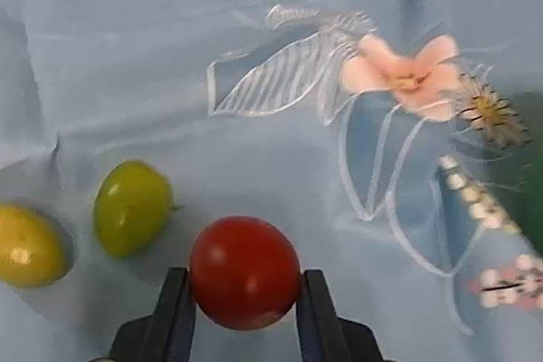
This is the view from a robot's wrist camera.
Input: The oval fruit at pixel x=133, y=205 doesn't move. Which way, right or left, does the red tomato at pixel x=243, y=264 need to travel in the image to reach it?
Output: Left.
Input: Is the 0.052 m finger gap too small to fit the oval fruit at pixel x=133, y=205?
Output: No.
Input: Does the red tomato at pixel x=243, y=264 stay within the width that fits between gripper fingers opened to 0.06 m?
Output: Yes.
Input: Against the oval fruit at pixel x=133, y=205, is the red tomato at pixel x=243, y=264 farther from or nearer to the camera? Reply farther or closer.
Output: Closer.
